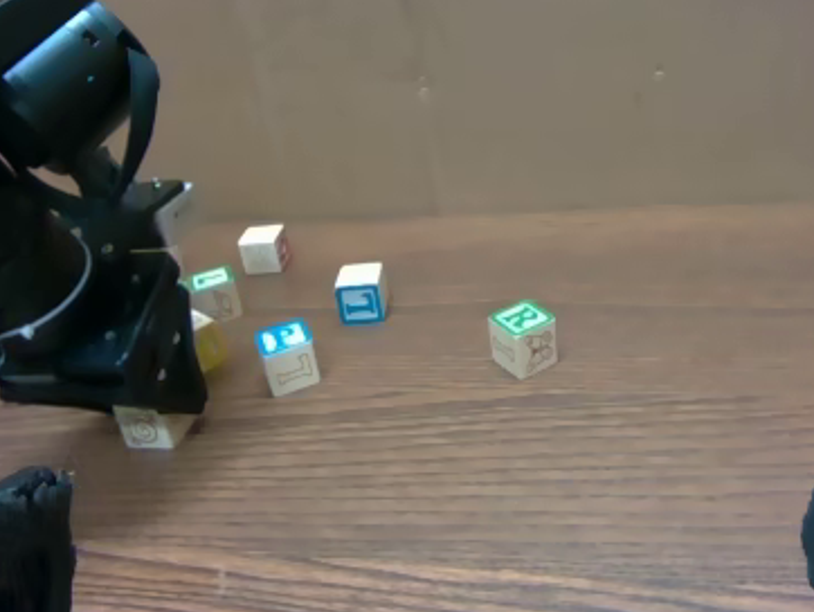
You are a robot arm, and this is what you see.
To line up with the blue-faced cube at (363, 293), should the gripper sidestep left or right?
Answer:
left
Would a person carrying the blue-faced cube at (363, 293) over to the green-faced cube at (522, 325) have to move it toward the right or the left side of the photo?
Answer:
right
